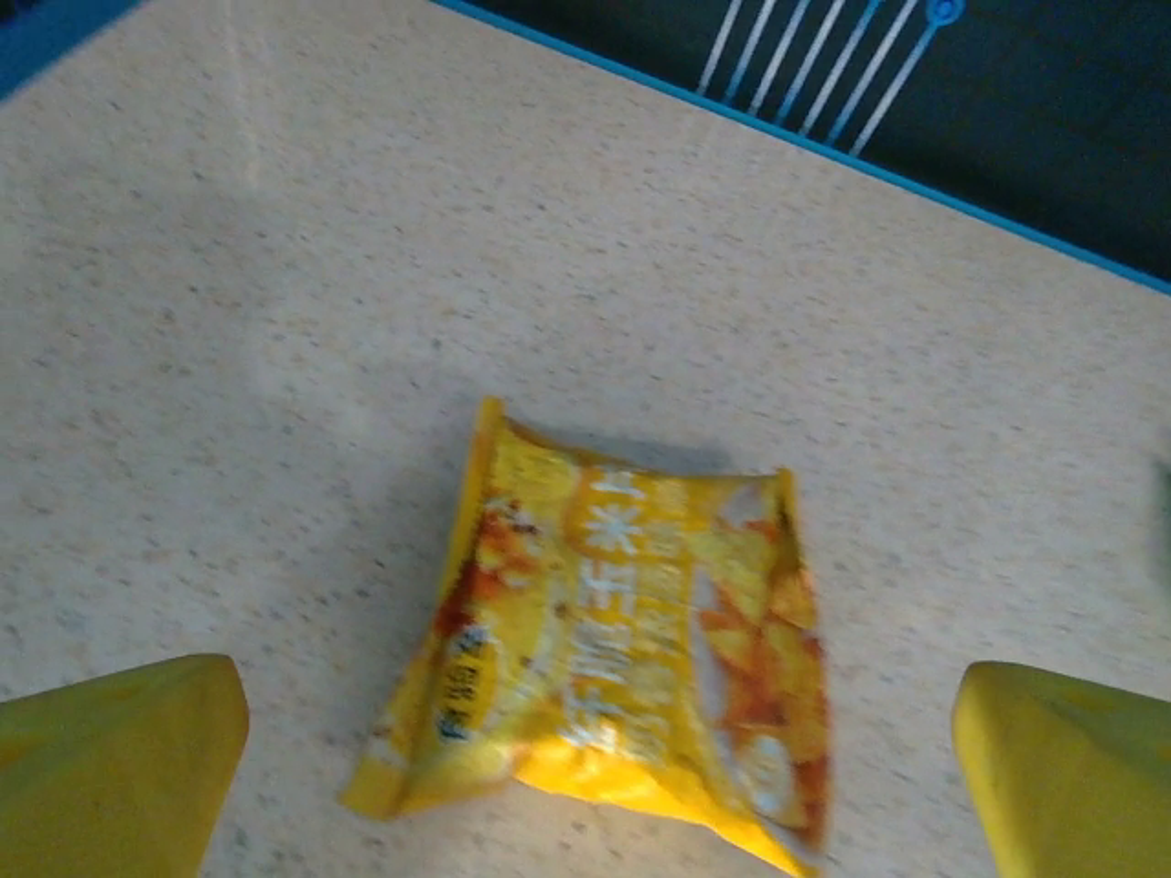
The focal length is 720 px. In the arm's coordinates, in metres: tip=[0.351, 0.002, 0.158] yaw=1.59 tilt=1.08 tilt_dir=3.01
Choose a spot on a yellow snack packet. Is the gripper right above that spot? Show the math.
Yellow snack packet: pixel (619, 653)
Where the gripper would land: (465, 816)
Offset right in the picture ≈ 0.033 m
Offset up in the picture ≈ 0.036 m
Picture right, in the arm's axes = (cos(yaw), sin(yaw)) = (cos(1.59), sin(1.59)) = (-0.019, 1.000)
Picture up, in the arm's axes = (-sin(yaw), cos(yaw)) = (-1.000, -0.019)
Move = offset right · picture right + offset up · picture up = 0.033 · (-0.019, 1.000) + 0.036 · (-1.000, -0.019) = (-0.037, 0.032) m
Goal = tip + move = (0.351, 0.002) + (-0.037, 0.032) = (0.314, 0.034) m
Length of the move = √((-0.037)² + 0.032²) = 0.049 m
Lined up (within 0.02 m)? 0.049 ≥ 0.02, so no
